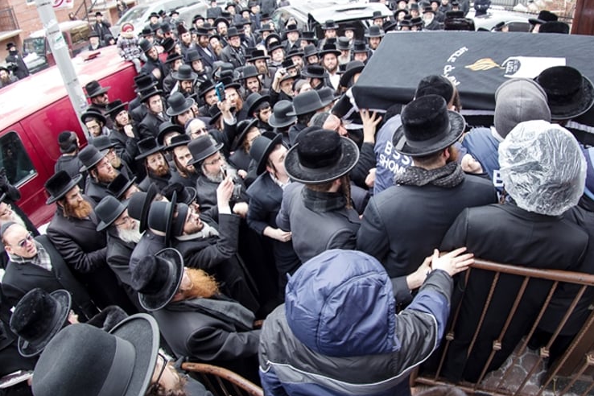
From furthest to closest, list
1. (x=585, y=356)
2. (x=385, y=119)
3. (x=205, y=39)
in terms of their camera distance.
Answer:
(x=205, y=39)
(x=385, y=119)
(x=585, y=356)

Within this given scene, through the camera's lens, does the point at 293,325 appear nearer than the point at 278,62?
Yes

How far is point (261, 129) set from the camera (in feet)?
18.5

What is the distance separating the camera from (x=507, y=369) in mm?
2985

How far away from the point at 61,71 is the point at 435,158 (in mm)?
6001

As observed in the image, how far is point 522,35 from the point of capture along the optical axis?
423cm

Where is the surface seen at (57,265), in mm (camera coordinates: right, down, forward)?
(-2031, 569, 4318)

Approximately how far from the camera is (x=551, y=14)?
801 cm

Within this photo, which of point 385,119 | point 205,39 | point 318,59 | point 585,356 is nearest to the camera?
point 585,356

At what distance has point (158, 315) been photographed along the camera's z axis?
285 centimetres

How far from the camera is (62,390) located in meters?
1.63

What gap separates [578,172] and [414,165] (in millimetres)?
832

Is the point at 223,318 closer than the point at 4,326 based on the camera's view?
Yes

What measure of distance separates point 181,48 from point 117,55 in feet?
4.58

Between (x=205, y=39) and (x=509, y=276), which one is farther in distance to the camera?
(x=205, y=39)

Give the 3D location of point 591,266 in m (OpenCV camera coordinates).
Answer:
(1.58, 0.36, 2.33)

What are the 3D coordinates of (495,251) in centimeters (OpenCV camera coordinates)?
(100, 27, 225)

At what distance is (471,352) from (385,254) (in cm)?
79

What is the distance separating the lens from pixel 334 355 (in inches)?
72.5

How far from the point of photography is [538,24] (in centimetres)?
694

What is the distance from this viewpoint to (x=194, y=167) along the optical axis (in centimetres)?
479

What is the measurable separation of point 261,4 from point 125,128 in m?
12.6

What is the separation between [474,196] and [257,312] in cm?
264
